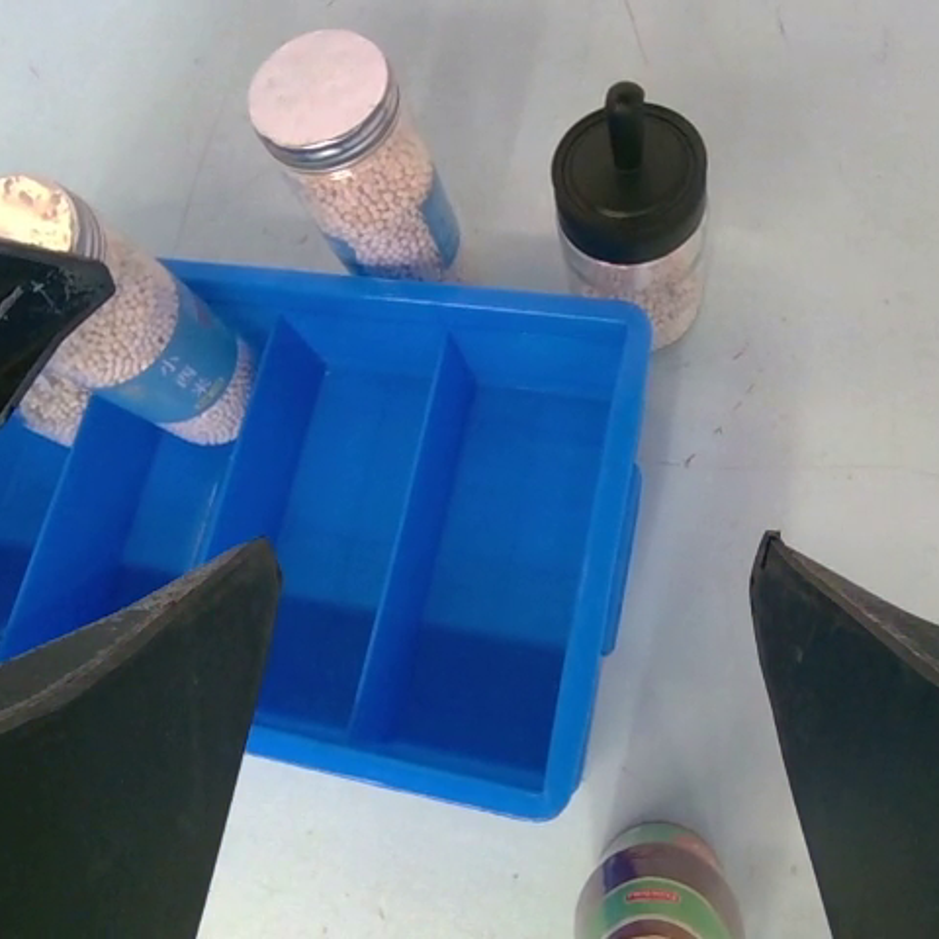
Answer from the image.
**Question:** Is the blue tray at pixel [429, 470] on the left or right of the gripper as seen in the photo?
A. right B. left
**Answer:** B. left

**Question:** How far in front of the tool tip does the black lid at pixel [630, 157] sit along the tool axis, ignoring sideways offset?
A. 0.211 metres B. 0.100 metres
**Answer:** A. 0.211 metres

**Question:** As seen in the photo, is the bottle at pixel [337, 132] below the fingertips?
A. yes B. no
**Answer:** B. no

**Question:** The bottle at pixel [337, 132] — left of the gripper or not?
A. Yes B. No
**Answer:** A. Yes

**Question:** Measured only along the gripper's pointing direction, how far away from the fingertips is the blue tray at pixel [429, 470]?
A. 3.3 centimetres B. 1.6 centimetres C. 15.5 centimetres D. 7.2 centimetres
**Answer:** C. 15.5 centimetres

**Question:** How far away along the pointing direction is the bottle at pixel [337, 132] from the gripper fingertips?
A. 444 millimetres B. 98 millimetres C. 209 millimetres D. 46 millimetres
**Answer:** C. 209 millimetres

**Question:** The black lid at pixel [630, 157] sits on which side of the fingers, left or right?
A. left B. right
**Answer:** B. right

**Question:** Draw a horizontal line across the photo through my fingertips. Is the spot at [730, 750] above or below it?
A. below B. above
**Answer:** A. below

